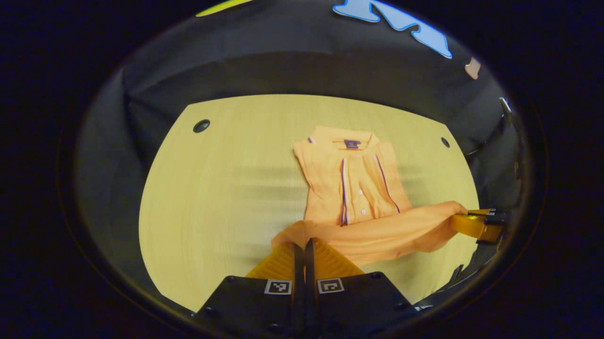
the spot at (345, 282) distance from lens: 54 mm.
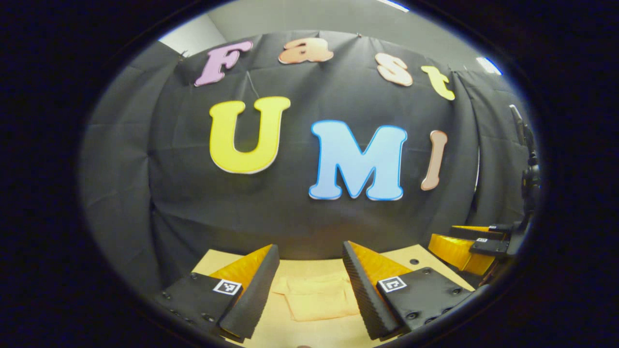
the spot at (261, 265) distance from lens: 99 mm.
